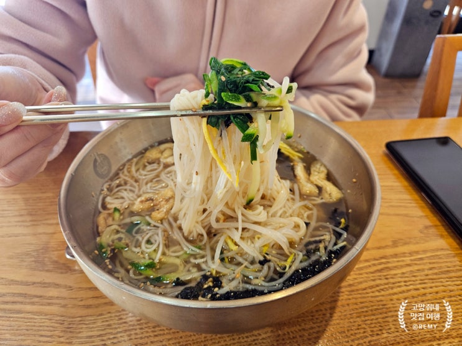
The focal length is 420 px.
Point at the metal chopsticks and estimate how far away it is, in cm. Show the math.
Location: (122, 116)
Opposite edges: (23, 118), (281, 109)
Span in the image = sqrt((281 - 23)**2 + (118 - 109)**2) = 258 px
True span ~ 15.7 cm
Distance = focal length * true span / span in the image = 420 * 15.7 / 258 = 25.6 cm
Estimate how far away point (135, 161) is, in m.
0.370
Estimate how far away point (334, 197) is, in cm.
33.8
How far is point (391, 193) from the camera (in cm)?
36.6
